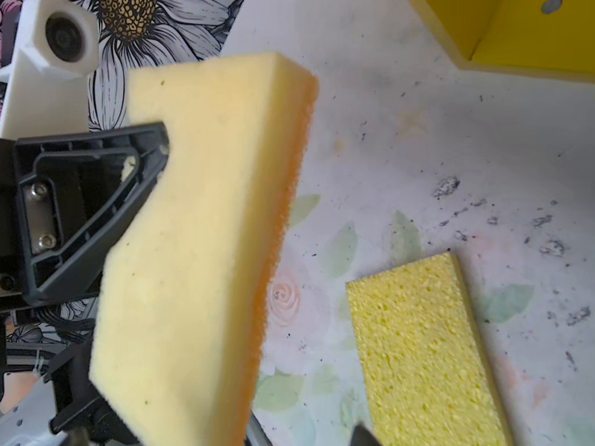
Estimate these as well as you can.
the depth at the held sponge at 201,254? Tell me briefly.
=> In this image, the depth of the held sponge at 201,254 is roughly 107 millimeters.
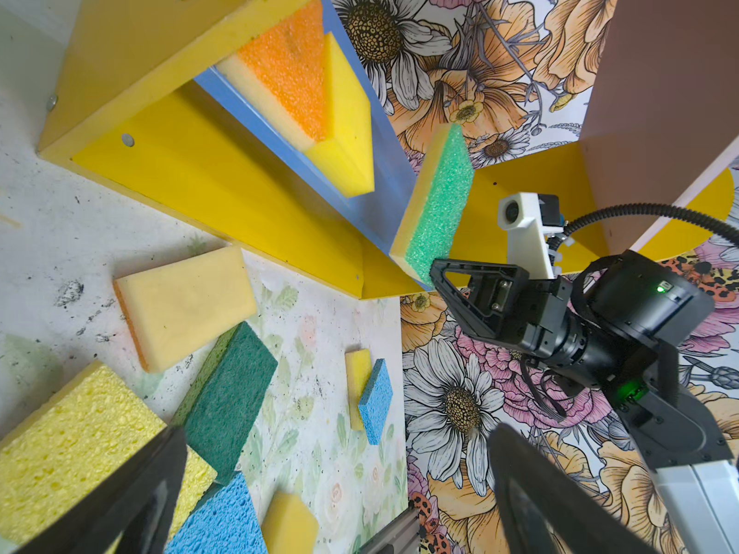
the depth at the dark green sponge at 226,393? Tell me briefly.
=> In this image, the depth of the dark green sponge at 226,393 is roughly 274 millimeters.
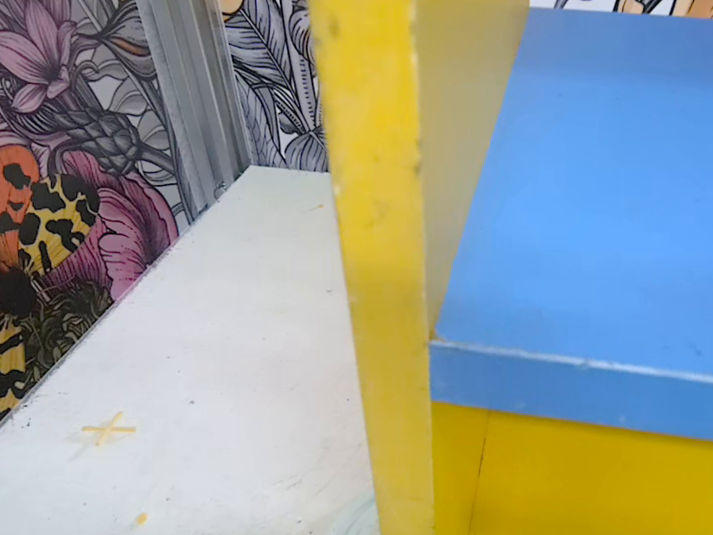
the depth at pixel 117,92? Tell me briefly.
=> In this image, the depth of pixel 117,92 is roughly 429 millimeters.
